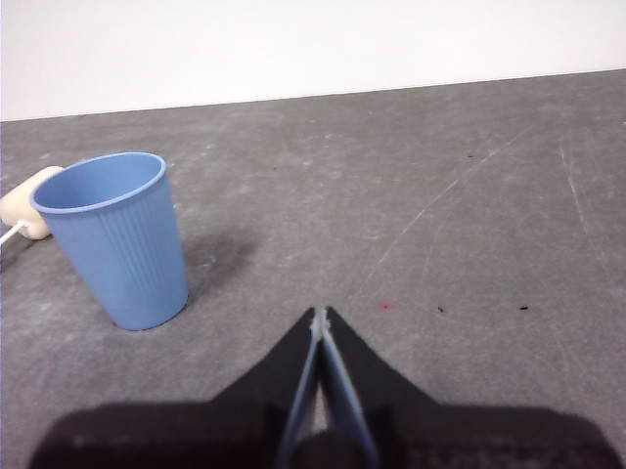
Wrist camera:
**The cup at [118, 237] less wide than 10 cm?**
yep

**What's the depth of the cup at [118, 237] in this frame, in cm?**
Roughly 25.3 cm.

